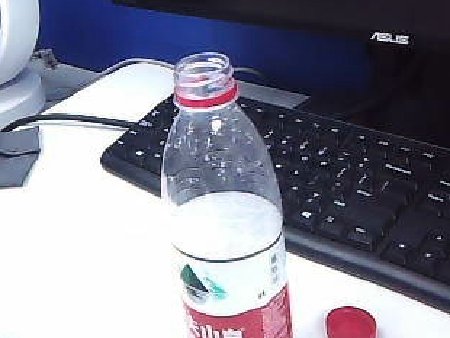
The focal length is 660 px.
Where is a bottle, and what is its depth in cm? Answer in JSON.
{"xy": [227, 232], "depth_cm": 33.5}
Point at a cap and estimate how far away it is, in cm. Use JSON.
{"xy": [352, 330], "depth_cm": 44.1}
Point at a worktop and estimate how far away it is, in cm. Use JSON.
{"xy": [97, 277], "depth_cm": 53.7}
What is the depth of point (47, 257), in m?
0.57
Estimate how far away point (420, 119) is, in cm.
57.9
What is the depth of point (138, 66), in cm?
88.6
